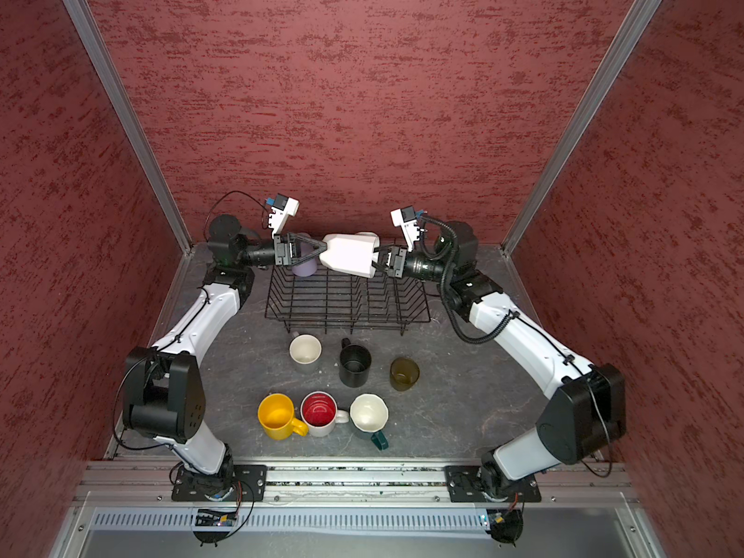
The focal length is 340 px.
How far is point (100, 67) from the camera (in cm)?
79.7
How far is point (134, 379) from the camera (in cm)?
45.8
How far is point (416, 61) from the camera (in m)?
0.799
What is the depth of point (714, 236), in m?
0.601
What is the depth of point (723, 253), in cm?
58.5
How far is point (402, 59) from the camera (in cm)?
79.7
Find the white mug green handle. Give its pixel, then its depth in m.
(369, 411), 0.826 m
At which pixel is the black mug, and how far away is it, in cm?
(355, 360), 90.9 cm
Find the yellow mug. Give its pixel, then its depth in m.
(276, 412), 0.838 m
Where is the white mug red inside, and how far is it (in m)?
(320, 411), 0.852 m
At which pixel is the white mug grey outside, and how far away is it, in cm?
(303, 348), 90.2 cm
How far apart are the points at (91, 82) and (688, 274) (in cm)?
132.7
